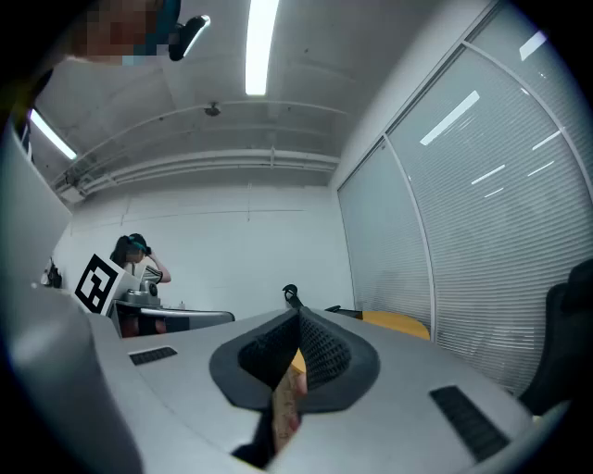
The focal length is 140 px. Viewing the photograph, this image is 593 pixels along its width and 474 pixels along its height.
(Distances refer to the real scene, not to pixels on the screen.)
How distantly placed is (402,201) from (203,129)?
10.927 ft

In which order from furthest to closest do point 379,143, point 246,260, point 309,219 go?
point 309,219
point 246,260
point 379,143

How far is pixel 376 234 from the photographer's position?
5.250ft

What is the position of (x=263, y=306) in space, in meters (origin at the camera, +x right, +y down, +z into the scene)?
(-0.555, 1.128, 2.000)

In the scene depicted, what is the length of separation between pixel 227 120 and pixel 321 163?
79.20 inches

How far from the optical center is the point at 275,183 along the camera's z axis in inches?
105.16

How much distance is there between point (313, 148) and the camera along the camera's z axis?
279.6 cm

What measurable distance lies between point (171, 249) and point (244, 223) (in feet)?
4.447

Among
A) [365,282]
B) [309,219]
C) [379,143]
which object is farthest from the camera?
[309,219]

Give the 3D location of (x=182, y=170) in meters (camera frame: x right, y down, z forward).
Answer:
(-2.026, -1.115, 1.893)

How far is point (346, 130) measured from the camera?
199.2 centimetres

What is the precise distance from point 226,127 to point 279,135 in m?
1.038

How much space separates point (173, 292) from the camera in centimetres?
170.4

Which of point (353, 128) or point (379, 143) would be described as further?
point (353, 128)

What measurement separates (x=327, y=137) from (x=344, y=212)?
67.78 inches

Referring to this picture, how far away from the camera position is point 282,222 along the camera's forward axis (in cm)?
246.8

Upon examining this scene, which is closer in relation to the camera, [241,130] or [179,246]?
[179,246]

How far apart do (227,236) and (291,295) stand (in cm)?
141.3

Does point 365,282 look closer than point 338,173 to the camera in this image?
Yes

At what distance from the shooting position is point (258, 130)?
2.299 metres

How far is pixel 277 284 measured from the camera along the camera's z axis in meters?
2.149

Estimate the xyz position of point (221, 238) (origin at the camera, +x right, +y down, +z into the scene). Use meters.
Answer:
(-1.282, 0.062, 2.144)

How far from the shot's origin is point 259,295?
2038mm
